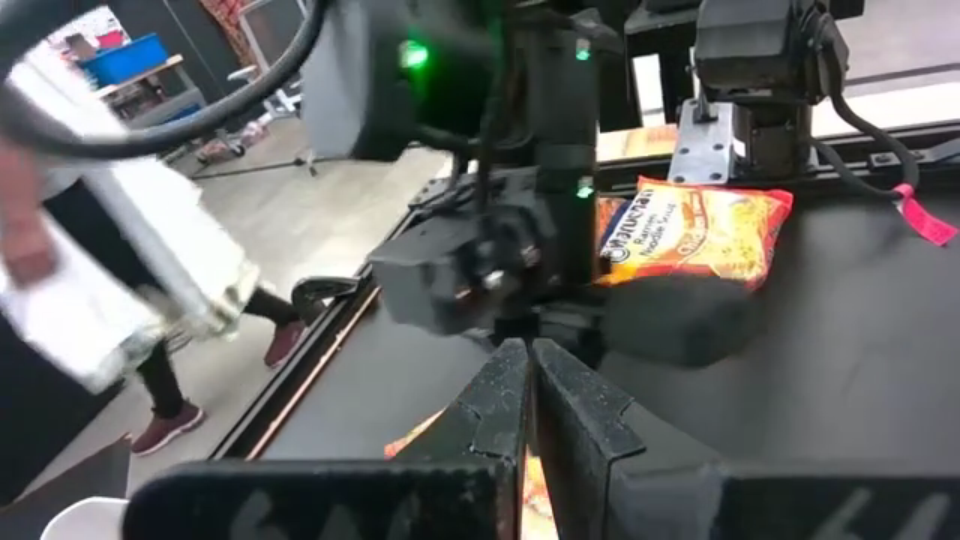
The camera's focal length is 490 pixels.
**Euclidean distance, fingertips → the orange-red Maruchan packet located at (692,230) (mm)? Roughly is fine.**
approximately 293 mm

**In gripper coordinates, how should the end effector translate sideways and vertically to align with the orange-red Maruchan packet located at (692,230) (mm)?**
143 mm to the right, then 37 mm down

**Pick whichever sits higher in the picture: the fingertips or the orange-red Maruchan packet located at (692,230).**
the orange-red Maruchan packet located at (692,230)

